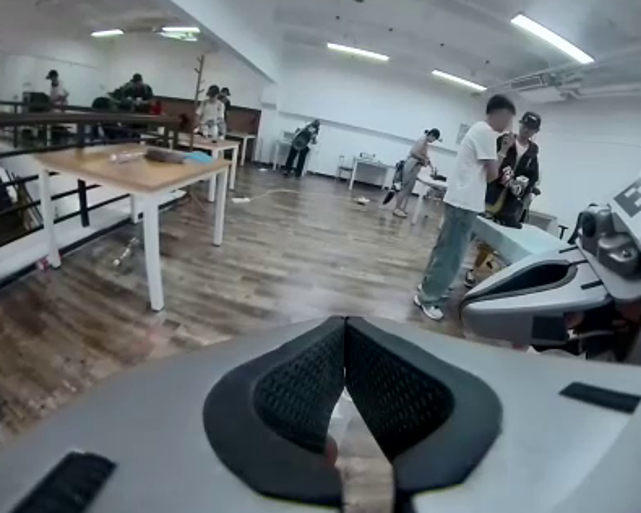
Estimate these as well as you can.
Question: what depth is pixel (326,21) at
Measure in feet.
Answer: 10.9 ft

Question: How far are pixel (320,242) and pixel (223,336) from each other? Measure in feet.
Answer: 5.1 ft

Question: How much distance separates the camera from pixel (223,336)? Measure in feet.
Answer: 4.4 ft

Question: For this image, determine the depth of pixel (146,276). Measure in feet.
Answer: 5.1 ft

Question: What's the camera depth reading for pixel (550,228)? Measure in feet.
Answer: 10.7 ft

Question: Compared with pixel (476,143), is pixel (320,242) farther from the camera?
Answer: yep

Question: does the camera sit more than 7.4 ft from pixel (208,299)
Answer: nope

